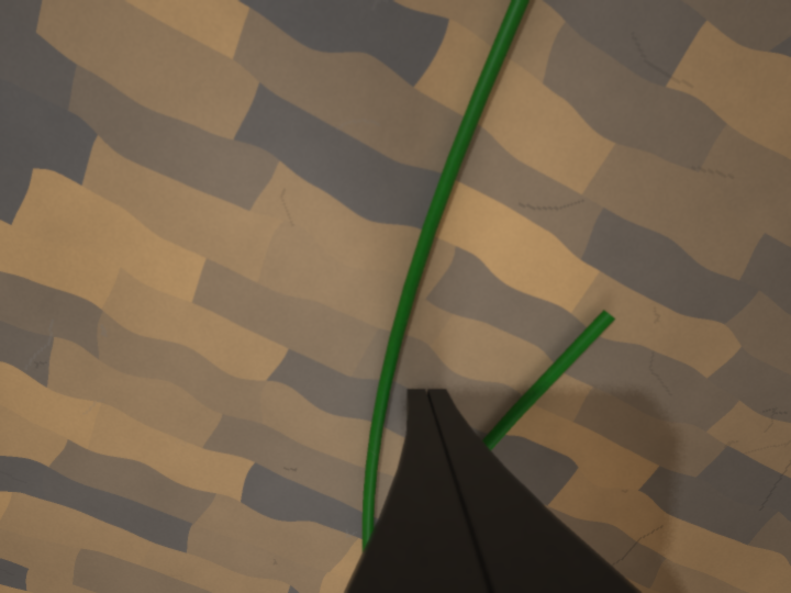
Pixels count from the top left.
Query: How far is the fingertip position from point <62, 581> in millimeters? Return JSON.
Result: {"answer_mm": 129}
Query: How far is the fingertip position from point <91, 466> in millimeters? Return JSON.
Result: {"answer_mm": 96}
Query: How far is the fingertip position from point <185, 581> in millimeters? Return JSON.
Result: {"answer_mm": 97}
